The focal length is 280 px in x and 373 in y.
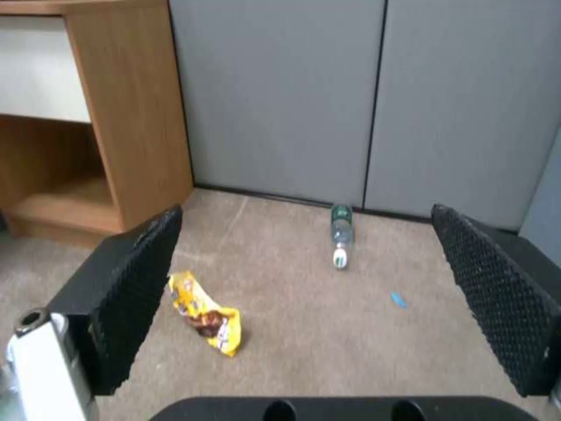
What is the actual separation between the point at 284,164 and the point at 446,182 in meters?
0.45

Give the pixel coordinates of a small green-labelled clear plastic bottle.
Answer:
[342, 234]

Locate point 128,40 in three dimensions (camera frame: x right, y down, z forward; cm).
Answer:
(-34.6, -28.4, 63.6)

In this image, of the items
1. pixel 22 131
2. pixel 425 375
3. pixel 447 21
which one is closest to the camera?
pixel 425 375

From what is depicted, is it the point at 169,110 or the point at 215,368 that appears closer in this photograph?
the point at 215,368

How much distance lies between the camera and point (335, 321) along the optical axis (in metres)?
0.58

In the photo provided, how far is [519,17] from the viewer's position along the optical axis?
585mm

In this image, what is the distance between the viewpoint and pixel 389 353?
0.52 meters

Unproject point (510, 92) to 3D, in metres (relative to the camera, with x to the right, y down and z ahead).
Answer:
(0.514, -0.197, 0.640)

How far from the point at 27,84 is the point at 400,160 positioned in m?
0.86

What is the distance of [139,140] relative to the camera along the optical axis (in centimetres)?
69.0

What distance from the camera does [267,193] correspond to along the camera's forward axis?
938mm

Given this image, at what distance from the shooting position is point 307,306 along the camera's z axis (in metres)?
0.61

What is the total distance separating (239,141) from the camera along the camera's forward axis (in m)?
0.89

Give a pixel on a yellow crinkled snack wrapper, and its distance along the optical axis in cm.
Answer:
[205, 312], 57.4 cm

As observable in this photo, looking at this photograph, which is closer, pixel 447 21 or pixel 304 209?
pixel 447 21

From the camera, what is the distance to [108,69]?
59.2 centimetres

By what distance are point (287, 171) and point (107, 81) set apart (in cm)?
49.6

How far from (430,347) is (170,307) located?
20.64 inches
